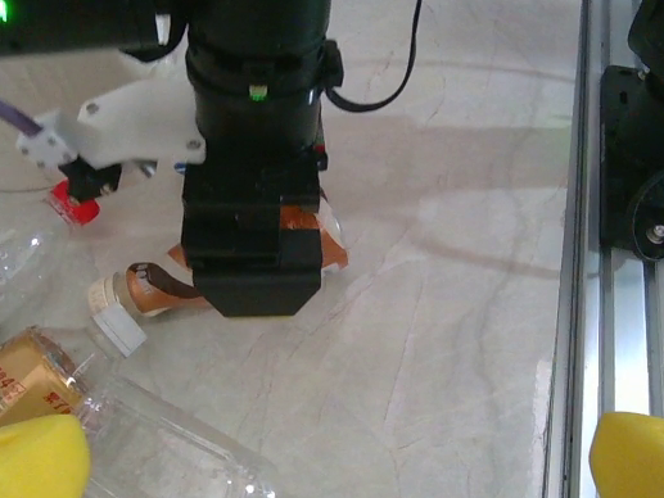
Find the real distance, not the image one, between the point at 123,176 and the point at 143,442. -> 159mm
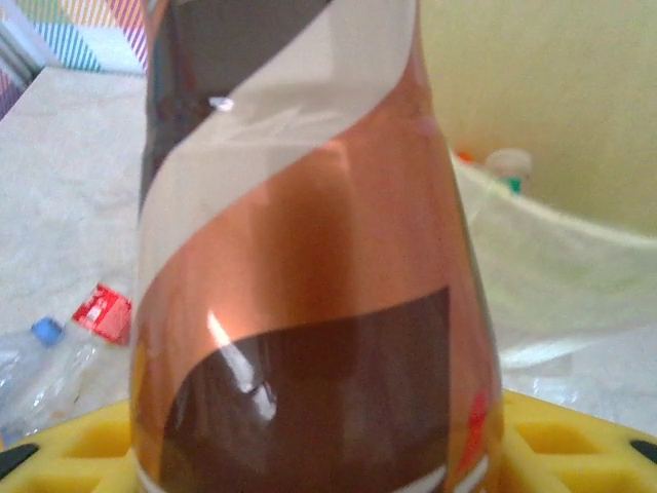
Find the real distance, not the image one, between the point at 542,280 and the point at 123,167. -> 590mm
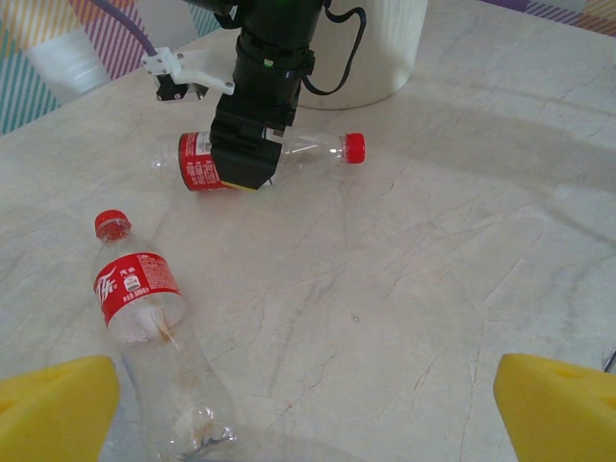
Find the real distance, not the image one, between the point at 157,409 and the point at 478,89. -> 516mm
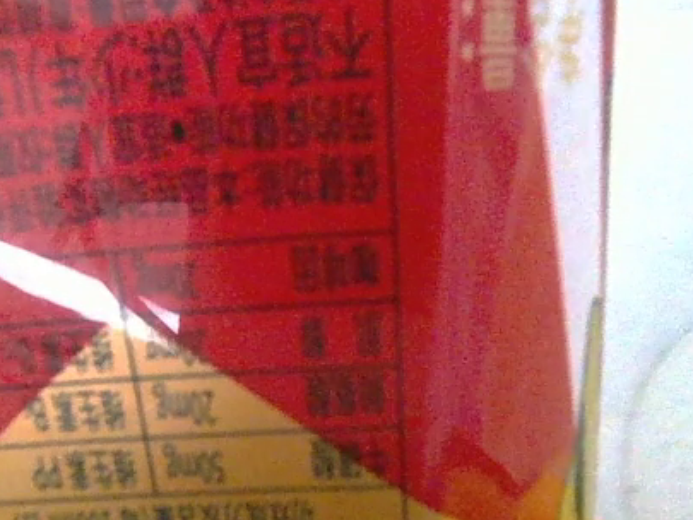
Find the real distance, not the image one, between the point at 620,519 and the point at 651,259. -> 147mm
